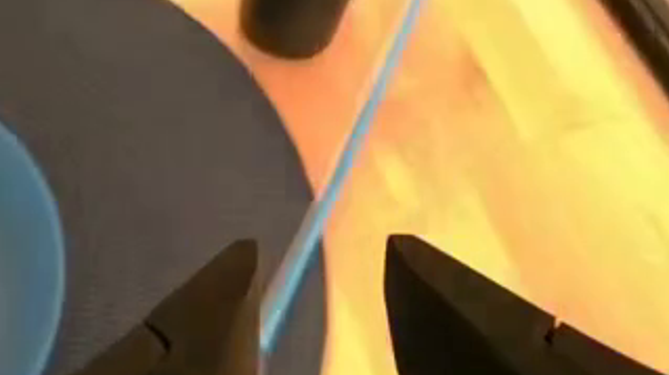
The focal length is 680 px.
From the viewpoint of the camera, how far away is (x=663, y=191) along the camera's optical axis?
0.411 meters

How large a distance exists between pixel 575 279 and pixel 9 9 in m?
0.333

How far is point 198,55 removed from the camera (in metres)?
0.365

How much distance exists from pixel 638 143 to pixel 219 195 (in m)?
0.254

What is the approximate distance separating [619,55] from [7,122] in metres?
0.372

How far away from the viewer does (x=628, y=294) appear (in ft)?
1.228

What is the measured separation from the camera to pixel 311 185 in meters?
0.348

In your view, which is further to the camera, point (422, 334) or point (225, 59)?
point (225, 59)

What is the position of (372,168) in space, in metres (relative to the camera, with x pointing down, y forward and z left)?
(-0.010, 0.368, -0.019)

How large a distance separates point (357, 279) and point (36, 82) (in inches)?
7.53

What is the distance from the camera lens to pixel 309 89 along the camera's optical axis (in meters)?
0.380

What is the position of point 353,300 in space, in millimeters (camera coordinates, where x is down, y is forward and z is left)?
(54, 333, -8)

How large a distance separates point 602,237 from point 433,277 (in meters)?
0.323

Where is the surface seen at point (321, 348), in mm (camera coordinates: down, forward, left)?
(73, 315, 7)

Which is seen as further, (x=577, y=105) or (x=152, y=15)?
(x=577, y=105)

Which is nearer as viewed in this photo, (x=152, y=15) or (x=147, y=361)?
(x=147, y=361)

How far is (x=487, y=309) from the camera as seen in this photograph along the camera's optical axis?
0.081 m

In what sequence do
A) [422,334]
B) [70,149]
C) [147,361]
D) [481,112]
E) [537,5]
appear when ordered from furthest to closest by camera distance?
[537,5], [481,112], [70,149], [422,334], [147,361]

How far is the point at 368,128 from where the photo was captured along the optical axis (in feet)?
1.240

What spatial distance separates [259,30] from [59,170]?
13.2 centimetres

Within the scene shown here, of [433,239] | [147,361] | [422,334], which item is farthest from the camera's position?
[433,239]

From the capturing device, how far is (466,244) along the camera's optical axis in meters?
0.363

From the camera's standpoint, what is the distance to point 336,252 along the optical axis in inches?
13.44
